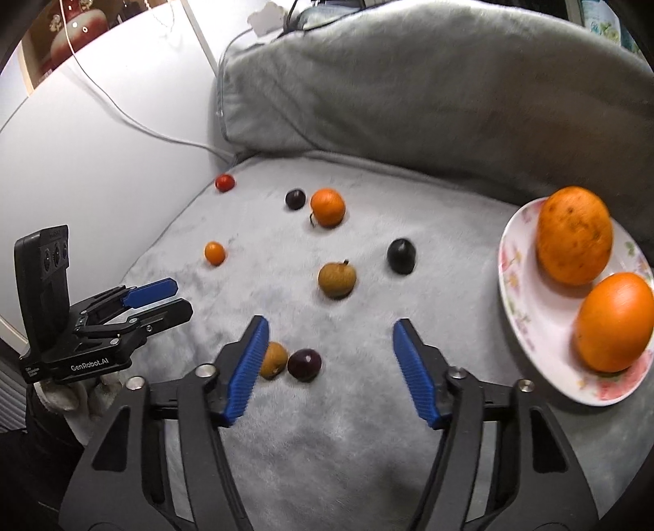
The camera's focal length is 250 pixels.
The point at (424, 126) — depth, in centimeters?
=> 20.8 cm
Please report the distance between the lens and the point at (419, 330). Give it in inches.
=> 6.4 in
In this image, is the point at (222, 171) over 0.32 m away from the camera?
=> Yes
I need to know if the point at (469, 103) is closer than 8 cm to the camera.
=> No
